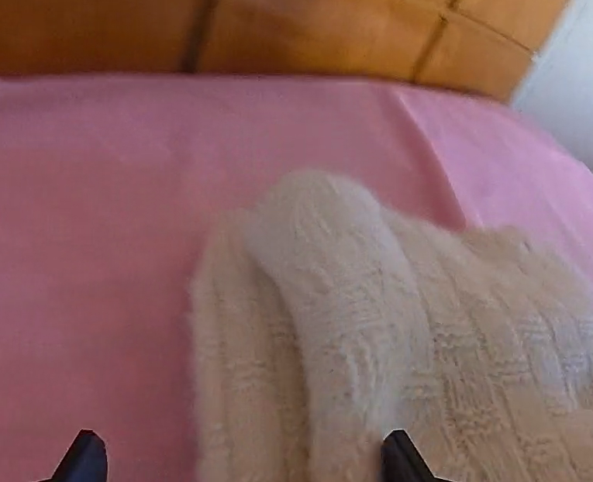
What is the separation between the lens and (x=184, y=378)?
20.1 centimetres

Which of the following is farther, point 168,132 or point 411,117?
point 411,117

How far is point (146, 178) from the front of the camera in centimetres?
30.3

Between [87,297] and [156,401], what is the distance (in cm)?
6.5

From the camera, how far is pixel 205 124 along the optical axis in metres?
0.382

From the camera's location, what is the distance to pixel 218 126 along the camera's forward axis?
38.6 centimetres

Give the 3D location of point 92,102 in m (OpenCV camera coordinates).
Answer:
(-0.164, -0.120, 0.358)

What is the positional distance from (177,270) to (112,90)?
221 millimetres

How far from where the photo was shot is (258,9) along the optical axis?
0.485 m

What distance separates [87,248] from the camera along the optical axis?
240 millimetres

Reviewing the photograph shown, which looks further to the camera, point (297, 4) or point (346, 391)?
point (297, 4)

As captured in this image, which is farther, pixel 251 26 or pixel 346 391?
pixel 251 26

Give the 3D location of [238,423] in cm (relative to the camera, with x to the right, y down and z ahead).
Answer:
(-1.6, 5.0, 12.3)

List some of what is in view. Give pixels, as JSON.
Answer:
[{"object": "cream knit garment", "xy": [408, 391]}]

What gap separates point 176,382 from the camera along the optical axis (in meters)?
0.198

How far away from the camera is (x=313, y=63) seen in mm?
581

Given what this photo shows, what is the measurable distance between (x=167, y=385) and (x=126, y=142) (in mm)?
202

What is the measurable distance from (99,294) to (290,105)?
30.3 cm
